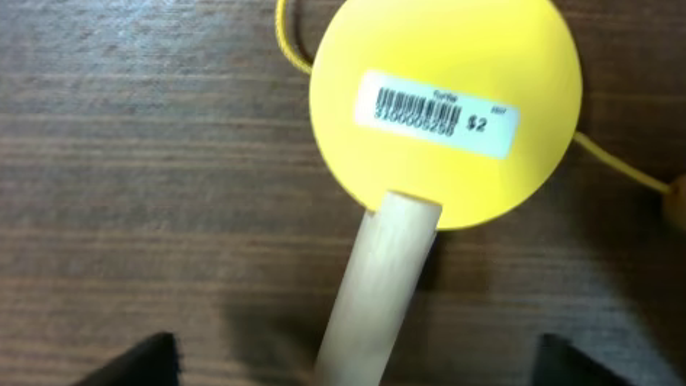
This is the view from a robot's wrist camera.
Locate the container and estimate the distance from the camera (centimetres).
Container not found
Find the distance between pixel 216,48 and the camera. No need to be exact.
10 cm
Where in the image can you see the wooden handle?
366,319
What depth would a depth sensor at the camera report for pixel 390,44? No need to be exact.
8 cm
